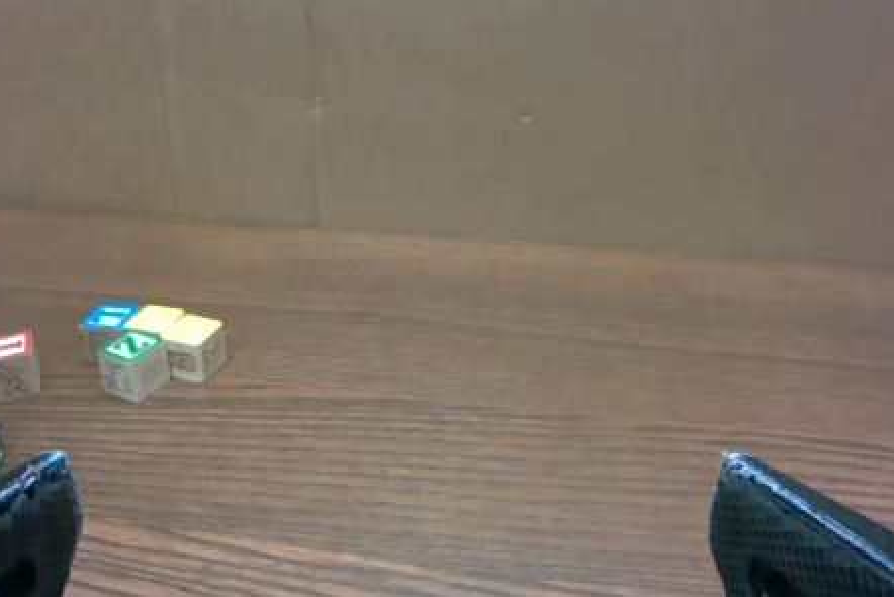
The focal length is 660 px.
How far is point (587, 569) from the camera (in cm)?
29.8
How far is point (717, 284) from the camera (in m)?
0.544
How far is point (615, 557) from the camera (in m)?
0.304
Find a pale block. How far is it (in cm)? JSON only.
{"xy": [7, 353], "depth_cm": 39.8}
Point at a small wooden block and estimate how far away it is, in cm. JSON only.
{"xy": [134, 375], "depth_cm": 39.9}
